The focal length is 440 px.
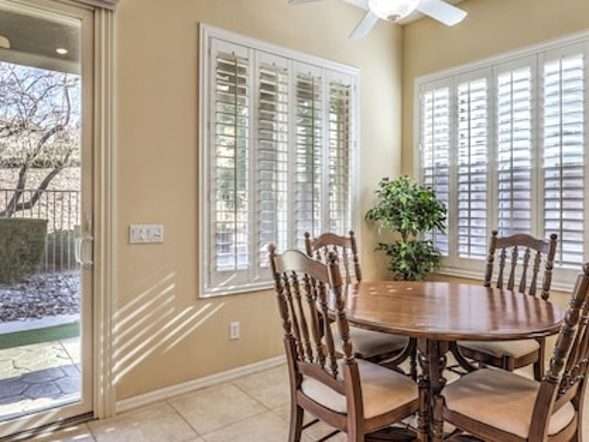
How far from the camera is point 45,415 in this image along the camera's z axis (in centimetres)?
254

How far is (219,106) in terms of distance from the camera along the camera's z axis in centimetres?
310

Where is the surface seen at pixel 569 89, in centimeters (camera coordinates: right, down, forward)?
(202, -96, 313)

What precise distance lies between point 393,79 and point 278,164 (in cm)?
168

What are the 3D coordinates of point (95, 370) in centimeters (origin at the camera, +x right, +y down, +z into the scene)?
(-119, 90, 268)

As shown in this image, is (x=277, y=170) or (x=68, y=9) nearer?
(x=68, y=9)

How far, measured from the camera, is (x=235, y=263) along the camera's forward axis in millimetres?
3221

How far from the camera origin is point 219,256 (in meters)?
3.15

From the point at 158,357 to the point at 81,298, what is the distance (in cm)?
63

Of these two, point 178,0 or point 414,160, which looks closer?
point 178,0

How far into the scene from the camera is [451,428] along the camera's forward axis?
2.46m

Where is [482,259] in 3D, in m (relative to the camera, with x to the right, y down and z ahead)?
(1.61, 0.32, 3.70)

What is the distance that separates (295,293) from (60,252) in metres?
1.59

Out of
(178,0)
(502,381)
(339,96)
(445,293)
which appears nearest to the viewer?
(502,381)

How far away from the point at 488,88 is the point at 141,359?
3.38 m

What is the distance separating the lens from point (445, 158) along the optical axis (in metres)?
3.96

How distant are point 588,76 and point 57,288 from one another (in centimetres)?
377

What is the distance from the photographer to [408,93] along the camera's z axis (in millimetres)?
4263

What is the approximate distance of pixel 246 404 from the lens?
2842 mm

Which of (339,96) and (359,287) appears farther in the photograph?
(339,96)

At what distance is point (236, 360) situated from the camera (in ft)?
10.7

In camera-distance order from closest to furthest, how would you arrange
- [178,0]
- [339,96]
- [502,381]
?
1. [502,381]
2. [178,0]
3. [339,96]

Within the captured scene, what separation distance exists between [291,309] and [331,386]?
1.13 ft
